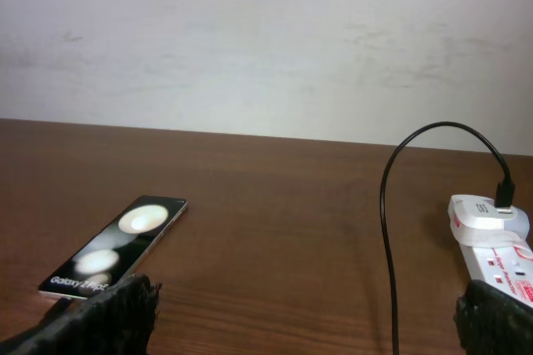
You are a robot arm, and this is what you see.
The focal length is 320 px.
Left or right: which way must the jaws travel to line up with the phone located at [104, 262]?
left
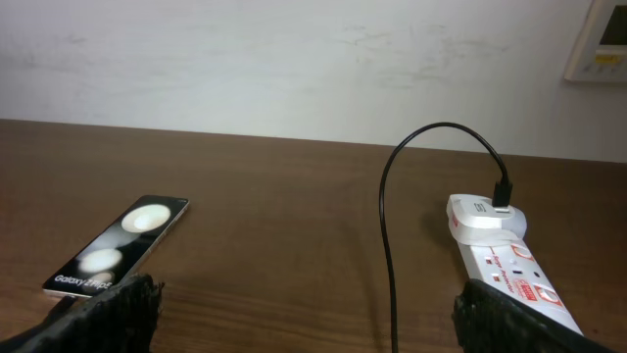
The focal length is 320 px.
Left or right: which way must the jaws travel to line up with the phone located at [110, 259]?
left
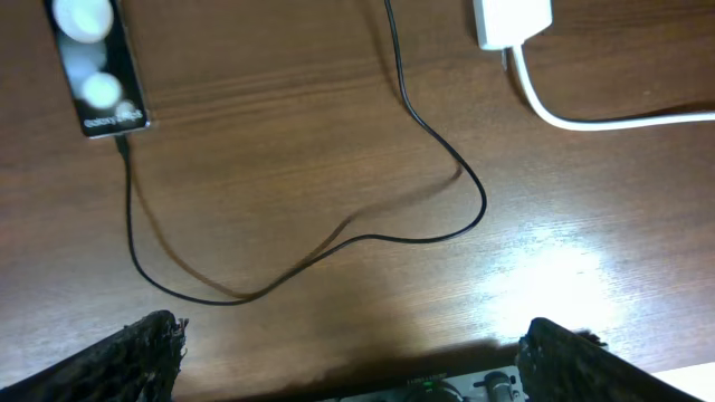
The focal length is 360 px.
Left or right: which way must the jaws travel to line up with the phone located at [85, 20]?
left
